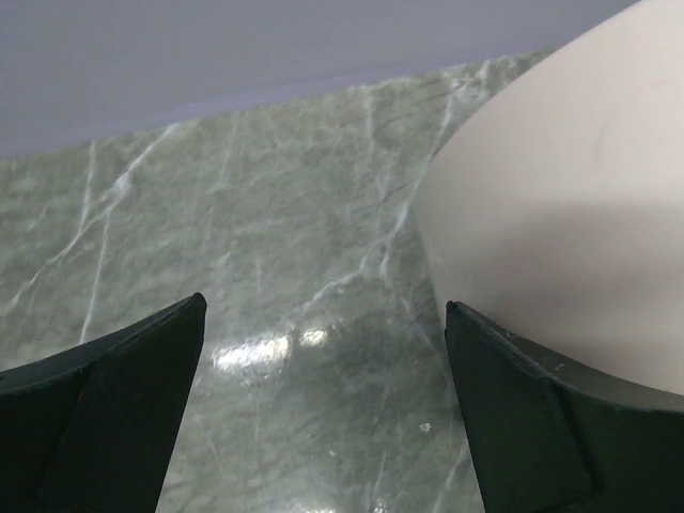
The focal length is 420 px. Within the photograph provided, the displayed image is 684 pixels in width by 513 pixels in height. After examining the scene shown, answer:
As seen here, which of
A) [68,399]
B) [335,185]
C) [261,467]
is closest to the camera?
[68,399]

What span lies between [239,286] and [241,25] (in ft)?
0.730

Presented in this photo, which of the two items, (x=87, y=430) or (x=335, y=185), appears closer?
(x=87, y=430)

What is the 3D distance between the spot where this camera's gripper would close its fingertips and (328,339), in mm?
165

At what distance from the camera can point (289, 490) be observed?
0.291 metres

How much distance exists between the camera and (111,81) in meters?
0.345

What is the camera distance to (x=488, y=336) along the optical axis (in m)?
0.108

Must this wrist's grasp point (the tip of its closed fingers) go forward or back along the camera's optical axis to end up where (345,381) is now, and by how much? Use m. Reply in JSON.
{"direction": "forward", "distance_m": 0.155}

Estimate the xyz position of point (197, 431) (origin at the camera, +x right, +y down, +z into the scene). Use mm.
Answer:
(-103, 124, 298)

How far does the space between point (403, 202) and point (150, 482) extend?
26.2cm

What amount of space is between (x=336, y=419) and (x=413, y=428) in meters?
0.055

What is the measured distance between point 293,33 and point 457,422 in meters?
0.335

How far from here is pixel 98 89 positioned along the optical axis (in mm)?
344

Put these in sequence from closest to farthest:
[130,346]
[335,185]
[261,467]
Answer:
[130,346] → [261,467] → [335,185]

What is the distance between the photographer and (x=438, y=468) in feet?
0.962

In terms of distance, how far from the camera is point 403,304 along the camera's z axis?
31.4 centimetres

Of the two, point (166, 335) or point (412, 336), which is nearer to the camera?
point (166, 335)

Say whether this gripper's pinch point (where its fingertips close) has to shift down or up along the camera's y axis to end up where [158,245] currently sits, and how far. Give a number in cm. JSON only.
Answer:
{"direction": "up", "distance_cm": 2.8}

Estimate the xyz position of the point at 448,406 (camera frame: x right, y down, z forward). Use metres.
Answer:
(0.078, 0.106, 0.301)

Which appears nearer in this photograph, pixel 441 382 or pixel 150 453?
pixel 150 453

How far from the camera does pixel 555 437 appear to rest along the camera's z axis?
0.074 meters

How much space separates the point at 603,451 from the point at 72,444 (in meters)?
0.090

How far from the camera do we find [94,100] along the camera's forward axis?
13.48 inches

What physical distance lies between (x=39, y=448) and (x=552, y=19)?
16.44 inches

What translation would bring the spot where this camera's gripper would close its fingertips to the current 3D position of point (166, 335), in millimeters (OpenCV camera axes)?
(-43, 3, -33)

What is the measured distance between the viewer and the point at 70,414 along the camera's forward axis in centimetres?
7.6

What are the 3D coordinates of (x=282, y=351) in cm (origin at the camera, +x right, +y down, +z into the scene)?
(-4.3, 6.8, 30.8)
